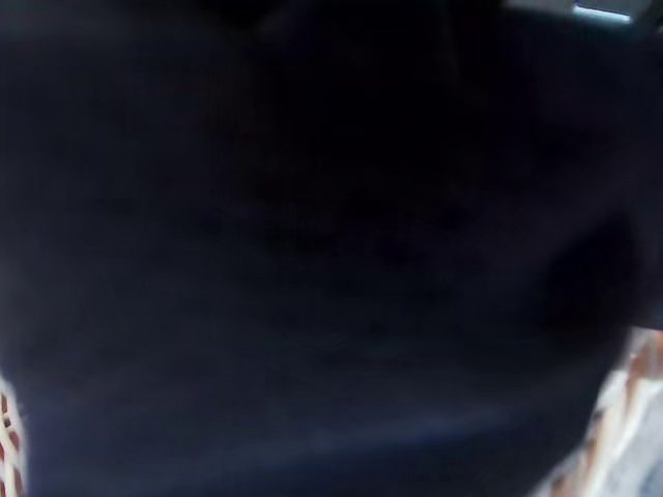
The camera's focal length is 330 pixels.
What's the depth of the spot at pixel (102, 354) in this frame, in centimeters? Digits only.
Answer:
7.4
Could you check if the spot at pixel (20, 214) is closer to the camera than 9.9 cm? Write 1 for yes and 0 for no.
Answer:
1
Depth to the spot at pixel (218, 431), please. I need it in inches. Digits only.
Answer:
3.0
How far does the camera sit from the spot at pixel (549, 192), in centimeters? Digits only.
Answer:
9.7
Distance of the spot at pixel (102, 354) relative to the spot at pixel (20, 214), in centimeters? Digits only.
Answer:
3.5
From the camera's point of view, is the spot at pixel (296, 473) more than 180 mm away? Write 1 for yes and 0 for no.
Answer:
0
